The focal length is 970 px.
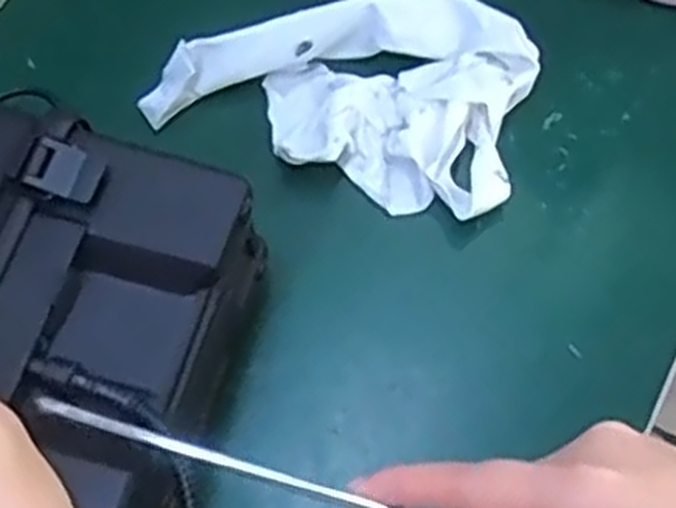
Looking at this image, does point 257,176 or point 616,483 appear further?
point 257,176

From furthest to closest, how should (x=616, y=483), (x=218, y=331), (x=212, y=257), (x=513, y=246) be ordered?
(x=513, y=246)
(x=218, y=331)
(x=212, y=257)
(x=616, y=483)

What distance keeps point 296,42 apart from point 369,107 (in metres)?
0.05

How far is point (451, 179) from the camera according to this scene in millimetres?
470

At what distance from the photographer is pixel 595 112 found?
494 millimetres

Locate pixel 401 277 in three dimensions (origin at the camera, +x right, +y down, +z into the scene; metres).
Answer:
(0.031, 0.011, 0.470)

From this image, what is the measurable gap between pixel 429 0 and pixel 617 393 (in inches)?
8.50

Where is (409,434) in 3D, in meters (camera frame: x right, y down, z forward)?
(0.032, 0.081, 0.439)

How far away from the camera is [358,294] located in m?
0.47

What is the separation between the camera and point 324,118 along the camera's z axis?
0.48m

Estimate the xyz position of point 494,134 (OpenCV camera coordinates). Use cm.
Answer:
(7.8, -5.9, 47.4)

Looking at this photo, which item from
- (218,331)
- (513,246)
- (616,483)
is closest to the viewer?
(616,483)

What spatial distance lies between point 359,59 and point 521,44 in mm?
85

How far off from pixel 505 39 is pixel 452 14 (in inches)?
1.18

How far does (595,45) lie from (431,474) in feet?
0.92

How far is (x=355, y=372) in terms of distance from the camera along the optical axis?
0.46m

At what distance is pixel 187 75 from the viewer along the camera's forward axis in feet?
1.61

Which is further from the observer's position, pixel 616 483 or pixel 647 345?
pixel 647 345

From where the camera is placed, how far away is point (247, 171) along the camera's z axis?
1.600ft

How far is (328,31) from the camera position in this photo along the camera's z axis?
1.617 ft

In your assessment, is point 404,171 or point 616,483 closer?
point 616,483

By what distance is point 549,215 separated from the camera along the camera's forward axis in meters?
0.48

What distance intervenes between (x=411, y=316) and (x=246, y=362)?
80 mm
